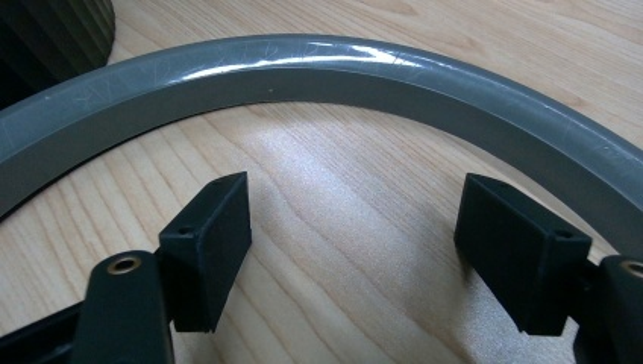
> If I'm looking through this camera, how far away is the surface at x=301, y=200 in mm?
113 mm.
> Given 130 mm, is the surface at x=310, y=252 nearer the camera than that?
Yes.
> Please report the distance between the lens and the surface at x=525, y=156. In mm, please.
114 mm.
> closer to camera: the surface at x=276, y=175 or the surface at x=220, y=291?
The surface at x=220, y=291.
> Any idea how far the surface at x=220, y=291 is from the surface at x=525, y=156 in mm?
107 mm.
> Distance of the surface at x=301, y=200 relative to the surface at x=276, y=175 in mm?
14 mm.
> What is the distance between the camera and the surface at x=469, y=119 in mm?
118 mm.
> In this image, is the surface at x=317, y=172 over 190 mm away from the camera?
No.
